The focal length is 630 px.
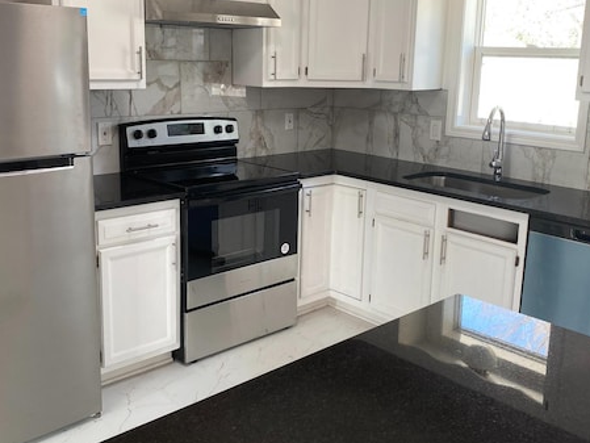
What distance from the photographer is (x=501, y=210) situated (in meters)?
2.99

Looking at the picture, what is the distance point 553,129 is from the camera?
3.48 meters

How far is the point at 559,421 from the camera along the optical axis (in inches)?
45.8

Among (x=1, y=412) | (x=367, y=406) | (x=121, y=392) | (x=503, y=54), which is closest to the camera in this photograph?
(x=367, y=406)

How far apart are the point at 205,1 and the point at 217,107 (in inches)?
29.5

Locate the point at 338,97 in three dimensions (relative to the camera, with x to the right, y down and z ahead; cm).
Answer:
(31, -88, 442)

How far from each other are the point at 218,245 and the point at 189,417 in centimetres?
210

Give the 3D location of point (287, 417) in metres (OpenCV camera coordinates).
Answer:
(-0.01, 0.35, 1.15)

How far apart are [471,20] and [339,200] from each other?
4.40ft

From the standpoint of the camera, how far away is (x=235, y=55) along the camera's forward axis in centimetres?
376

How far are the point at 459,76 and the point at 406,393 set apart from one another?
115 inches

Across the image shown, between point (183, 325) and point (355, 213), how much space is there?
1.21 metres

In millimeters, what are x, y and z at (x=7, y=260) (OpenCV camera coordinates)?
(-1072, 146, 2345)

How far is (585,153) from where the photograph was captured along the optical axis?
328 cm

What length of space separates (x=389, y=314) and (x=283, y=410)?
2607 mm

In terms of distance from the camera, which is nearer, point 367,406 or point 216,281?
point 367,406

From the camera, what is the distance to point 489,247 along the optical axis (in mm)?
3098

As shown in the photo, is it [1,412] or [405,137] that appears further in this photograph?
[405,137]

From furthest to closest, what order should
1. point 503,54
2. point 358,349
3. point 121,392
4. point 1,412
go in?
point 503,54, point 121,392, point 1,412, point 358,349

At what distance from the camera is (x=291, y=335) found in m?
3.69

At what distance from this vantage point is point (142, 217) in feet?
9.56

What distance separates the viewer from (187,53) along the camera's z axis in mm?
3568

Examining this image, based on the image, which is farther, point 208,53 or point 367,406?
point 208,53
